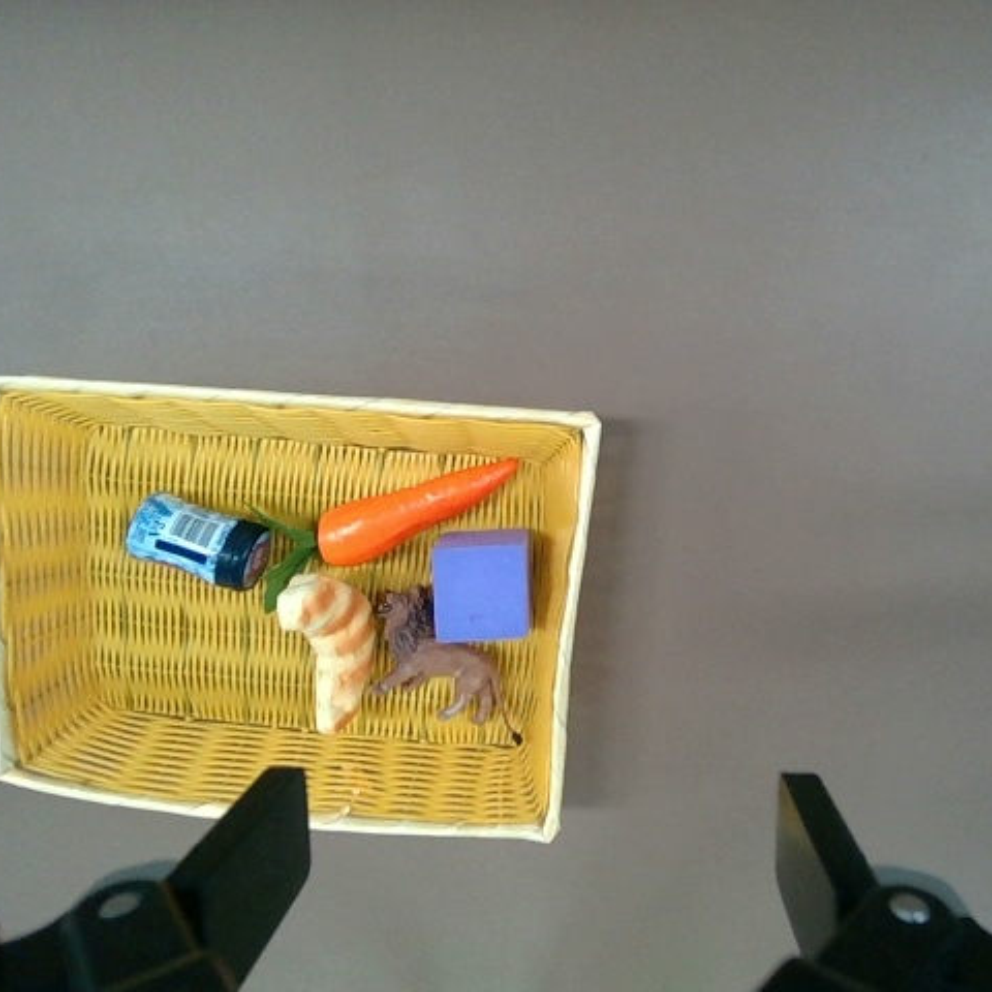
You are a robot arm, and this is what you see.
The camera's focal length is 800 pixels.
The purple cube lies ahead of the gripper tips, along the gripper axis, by 13.6 inches.
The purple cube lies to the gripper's left.
